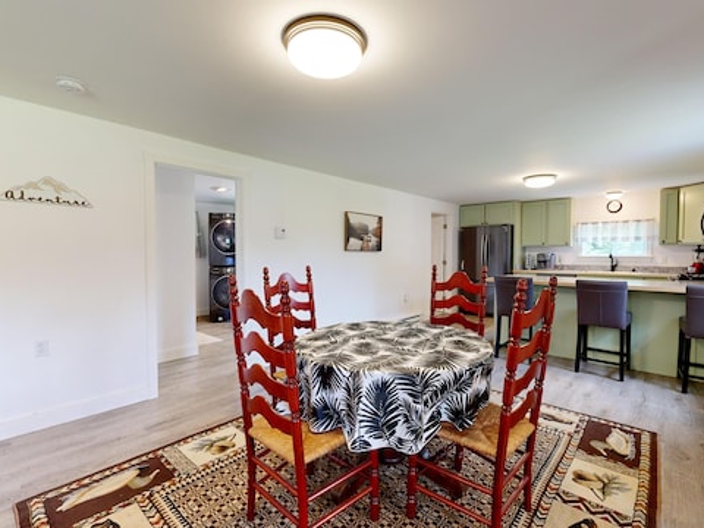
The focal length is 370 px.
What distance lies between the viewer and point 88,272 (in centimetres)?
277

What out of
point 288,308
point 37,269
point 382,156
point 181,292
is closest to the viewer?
point 288,308

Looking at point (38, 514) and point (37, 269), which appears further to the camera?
point (37, 269)

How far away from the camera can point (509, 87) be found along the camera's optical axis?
2.13 meters

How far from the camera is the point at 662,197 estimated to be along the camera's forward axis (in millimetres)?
5386

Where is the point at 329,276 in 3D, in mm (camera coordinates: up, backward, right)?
(-159, -4630, -280)

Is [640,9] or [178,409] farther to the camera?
[178,409]

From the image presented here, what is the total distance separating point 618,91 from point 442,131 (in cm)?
116

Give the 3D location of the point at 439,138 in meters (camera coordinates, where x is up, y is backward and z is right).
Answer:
(1.07, -3.11, 0.75)

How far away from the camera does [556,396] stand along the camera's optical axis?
3.04 metres

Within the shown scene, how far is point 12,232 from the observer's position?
2.47 meters

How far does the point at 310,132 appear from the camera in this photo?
118 inches

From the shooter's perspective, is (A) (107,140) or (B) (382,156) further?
(B) (382,156)

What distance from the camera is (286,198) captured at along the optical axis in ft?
13.5

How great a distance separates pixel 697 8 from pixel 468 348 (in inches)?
66.6

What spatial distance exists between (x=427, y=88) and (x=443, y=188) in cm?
346

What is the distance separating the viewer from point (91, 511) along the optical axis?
176 cm

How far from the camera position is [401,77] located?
203cm

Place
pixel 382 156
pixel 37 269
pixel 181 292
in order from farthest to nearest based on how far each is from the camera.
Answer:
pixel 181 292 → pixel 382 156 → pixel 37 269

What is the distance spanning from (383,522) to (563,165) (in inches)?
153

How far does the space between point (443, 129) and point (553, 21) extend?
1.38m

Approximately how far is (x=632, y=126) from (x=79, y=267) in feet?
14.1

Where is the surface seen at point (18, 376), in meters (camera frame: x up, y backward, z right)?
(-0.75, -2.50, -2.23)
